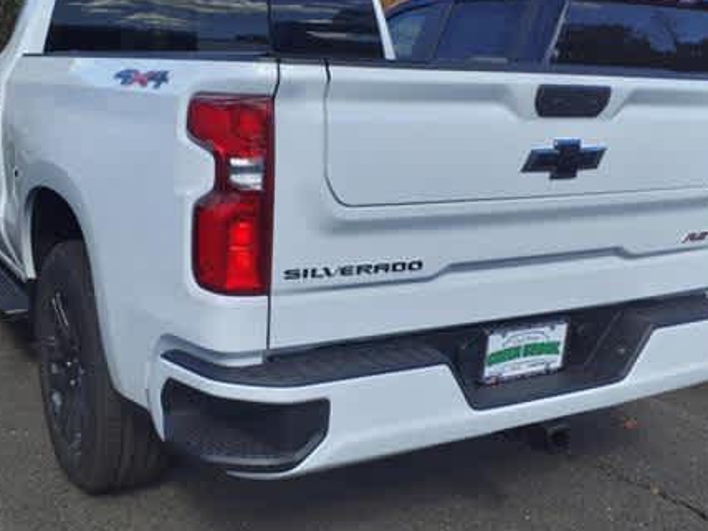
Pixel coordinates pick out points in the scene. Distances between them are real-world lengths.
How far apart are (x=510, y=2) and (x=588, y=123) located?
2575 mm

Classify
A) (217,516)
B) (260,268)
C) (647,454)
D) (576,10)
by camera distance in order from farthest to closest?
(576,10)
(647,454)
(217,516)
(260,268)

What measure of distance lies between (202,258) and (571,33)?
122 inches

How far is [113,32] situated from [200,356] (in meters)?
2.16

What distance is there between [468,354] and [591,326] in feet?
1.83

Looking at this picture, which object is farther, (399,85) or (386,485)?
(386,485)

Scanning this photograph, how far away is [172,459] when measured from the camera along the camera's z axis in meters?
3.20

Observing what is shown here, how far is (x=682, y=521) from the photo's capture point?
330cm

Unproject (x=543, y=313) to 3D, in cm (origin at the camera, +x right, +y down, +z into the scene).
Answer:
(60, 15, 282)

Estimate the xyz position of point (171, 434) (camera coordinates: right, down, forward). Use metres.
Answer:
(-0.50, 0.46, 2.36)

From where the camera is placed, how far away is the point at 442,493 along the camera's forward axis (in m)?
3.38

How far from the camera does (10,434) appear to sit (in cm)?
364

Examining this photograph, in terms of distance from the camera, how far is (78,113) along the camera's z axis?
9.23 ft

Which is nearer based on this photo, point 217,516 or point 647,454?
point 217,516

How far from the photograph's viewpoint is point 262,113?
214cm

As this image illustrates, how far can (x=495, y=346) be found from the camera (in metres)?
2.73

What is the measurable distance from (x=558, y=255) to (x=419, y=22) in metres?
3.53

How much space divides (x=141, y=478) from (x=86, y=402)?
0.37m

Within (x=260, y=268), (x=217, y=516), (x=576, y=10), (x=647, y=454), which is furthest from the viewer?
(x=576, y=10)

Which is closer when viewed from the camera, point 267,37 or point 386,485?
point 386,485

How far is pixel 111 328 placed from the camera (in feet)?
8.61

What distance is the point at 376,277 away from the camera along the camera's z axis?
2404 millimetres

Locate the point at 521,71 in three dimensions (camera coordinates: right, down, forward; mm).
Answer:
(481, -556, 2544)
